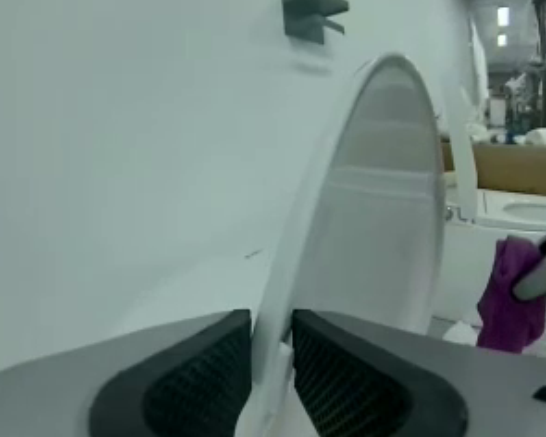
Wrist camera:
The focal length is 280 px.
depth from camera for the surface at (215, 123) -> around 48.6 cm
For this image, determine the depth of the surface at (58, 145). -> around 31.3 cm
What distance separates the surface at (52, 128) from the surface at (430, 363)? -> around 44.1 cm
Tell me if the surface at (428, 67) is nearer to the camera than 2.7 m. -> yes
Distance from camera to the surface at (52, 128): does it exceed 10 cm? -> yes
